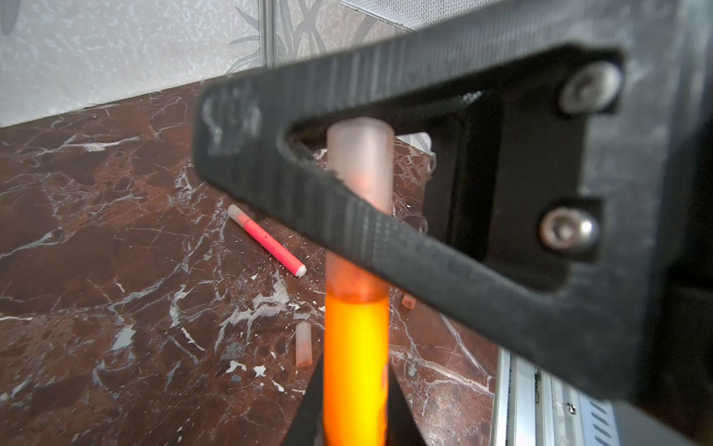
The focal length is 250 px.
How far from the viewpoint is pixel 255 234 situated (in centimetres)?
31.8

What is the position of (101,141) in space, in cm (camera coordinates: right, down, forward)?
(-37.8, -11.1, 37.1)

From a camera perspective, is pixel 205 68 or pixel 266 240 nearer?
pixel 266 240

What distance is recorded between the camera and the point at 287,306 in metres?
0.278

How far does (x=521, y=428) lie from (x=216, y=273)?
0.356 meters

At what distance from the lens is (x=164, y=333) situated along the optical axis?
23.5 cm

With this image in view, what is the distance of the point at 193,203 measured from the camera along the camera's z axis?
13.30 inches

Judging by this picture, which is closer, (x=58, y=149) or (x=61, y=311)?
(x=61, y=311)

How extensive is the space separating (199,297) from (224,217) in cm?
10.8

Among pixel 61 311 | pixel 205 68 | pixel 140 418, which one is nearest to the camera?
pixel 140 418

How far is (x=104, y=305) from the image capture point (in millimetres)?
239

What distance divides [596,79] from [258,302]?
29.5cm

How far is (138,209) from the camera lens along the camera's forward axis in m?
0.313

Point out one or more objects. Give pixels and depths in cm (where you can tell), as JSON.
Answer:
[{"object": "translucent cap", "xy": [358, 162]}, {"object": "held orange pen", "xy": [355, 348]}, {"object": "capped pink pen", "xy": [266, 241], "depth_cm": 31.3}]

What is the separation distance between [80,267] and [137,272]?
52 mm

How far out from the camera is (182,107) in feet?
1.558

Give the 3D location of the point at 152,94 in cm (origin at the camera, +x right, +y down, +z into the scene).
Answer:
(-39.2, -23.0, 48.1)

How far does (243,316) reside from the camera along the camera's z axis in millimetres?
262
